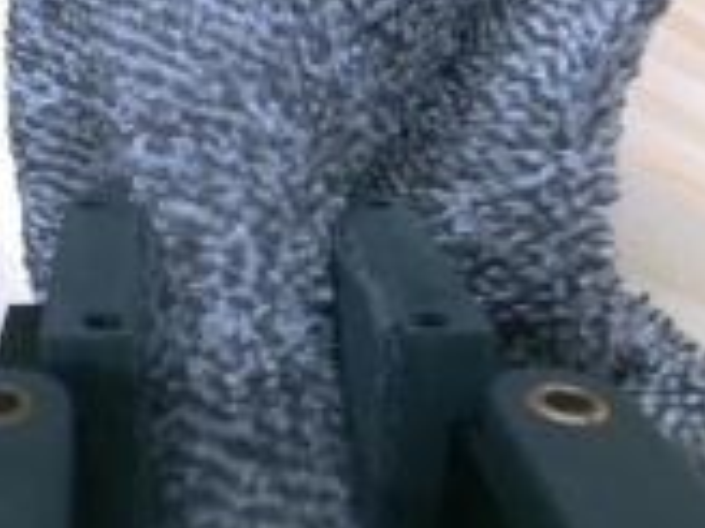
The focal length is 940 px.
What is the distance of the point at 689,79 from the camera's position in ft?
0.610

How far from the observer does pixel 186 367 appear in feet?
0.253

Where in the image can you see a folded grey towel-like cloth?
[358,10]

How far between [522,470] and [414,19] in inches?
1.66

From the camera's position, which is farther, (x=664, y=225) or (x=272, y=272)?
(x=664, y=225)

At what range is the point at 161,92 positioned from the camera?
83 millimetres

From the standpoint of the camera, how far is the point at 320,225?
0.265 ft

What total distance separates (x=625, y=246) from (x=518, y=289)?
0.088m

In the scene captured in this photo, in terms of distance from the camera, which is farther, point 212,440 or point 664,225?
point 664,225

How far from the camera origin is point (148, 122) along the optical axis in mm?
84

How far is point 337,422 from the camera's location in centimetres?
8.0

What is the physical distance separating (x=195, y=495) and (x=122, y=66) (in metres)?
0.040

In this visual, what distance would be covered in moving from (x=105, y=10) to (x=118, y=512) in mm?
48

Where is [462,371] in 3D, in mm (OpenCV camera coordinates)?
(7, 8, 71)

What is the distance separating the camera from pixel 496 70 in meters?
0.090

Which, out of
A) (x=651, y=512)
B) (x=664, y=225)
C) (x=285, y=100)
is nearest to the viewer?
(x=651, y=512)

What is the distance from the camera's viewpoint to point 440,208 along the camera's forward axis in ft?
0.288

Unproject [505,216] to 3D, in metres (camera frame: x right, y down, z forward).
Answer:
(0.013, -0.004, 0.087)
